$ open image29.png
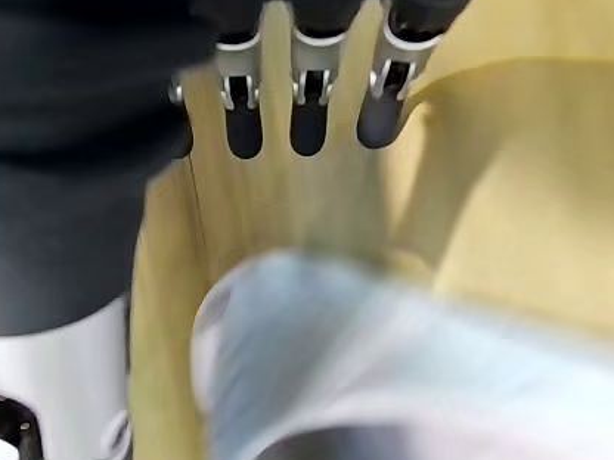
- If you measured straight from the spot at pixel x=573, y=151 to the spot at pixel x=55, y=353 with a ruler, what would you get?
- 12.8 cm
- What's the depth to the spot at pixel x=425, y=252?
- 15.7 cm
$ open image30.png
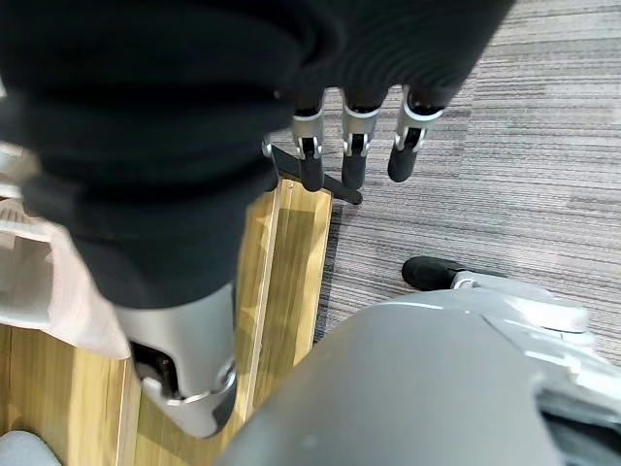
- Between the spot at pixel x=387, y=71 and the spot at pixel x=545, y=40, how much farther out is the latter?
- 41.7 cm
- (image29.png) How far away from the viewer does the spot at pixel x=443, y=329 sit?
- 16.0 cm
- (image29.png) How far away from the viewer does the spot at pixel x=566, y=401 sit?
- 14.4 cm
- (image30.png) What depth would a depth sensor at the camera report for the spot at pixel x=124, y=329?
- 6.0 cm
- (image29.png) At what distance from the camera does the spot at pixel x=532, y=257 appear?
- 13.6 cm
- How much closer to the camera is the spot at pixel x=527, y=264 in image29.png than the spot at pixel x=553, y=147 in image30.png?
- 34.4 cm
